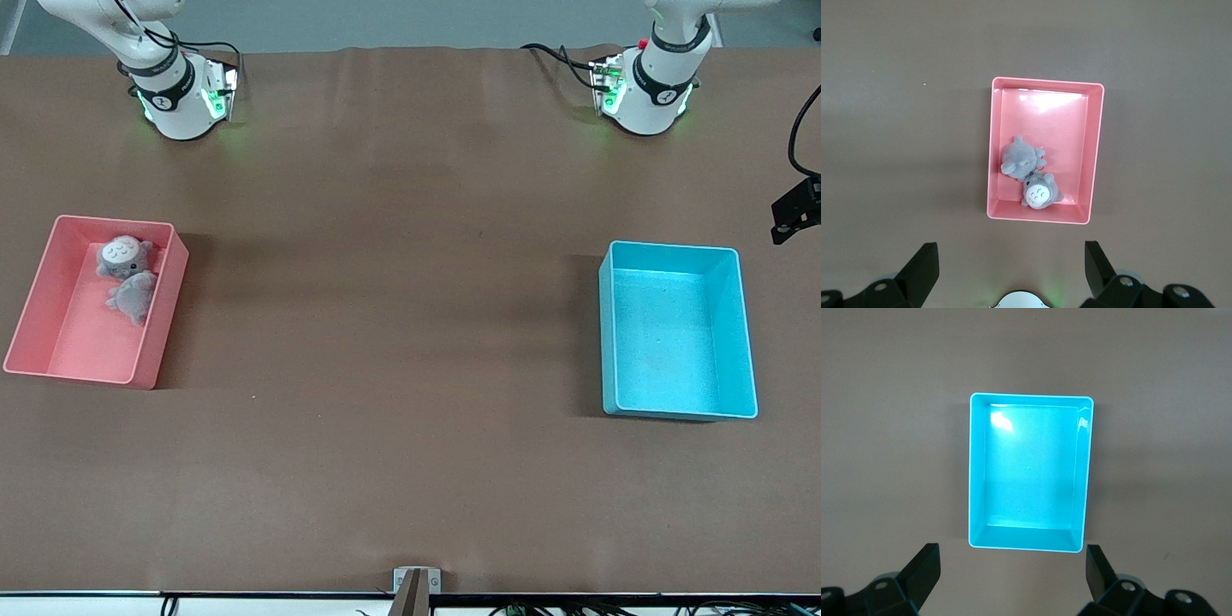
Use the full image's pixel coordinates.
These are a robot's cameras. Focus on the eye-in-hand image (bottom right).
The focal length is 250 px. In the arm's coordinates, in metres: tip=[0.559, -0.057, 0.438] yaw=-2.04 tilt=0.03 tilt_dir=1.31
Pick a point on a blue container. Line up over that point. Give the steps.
Blue container: at (1030, 477)
Spot straight below the gripper: (1029, 473)
Error right in the image ≈ 0.001 m
Error up in the image ≈ -0.011 m
Image right, in the arm's axes = (cos(yaw), sin(yaw)) = (cos(-2.04), sin(-2.04)) = (-0.452, -0.892)
Image up, in the arm's axes = (-sin(yaw), cos(yaw)) = (0.892, -0.452)
Move = error right × image right + error up × image up = 0.001 × (-0.452, -0.892) + (-0.011) × (0.892, -0.452) = (-0.010, 0.004) m
Goal = tip + move = (0.559, -0.057) + (-0.010, 0.004) = (0.549, -0.053) m
Length of the move = √((-0.010)² + 0.004²) = 0.011 m
Already lined up (within 0.02 m)? 0.011 < 0.02, so yes
